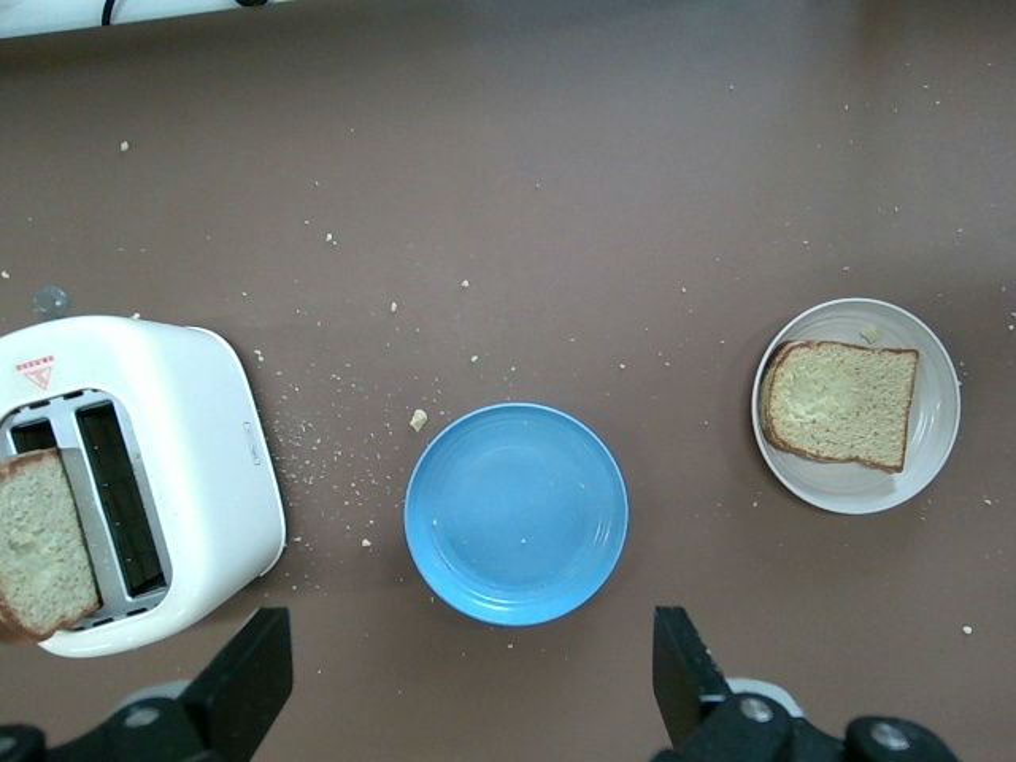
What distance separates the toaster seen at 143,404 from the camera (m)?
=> 0.395 m.
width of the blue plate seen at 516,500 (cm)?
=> 19.8 cm.
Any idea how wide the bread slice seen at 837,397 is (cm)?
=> 13.9 cm.
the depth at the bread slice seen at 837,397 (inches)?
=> 21.9 in.
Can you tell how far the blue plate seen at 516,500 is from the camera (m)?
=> 0.562 m.
